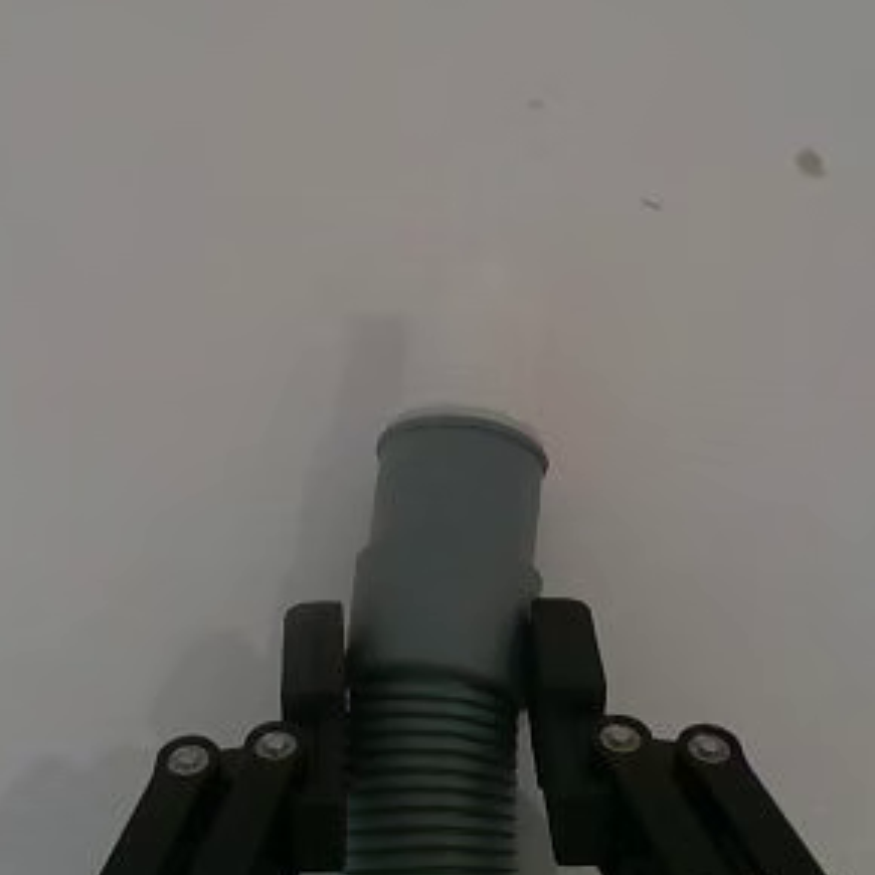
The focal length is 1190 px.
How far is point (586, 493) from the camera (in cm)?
19.5
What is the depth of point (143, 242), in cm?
23.5
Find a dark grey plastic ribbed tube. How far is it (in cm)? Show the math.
Pixel: (448, 580)
Edges: (351, 647), (516, 660)
Span in the image = √((516 − 351)² + (660 − 647)²) = 166 px
Actual span ≈ 2.3 cm
Depth = focal length × actual span ÷ span in the image = 1190 × 2.3 ÷ 166 = 16.5 cm
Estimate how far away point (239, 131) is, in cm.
24.5
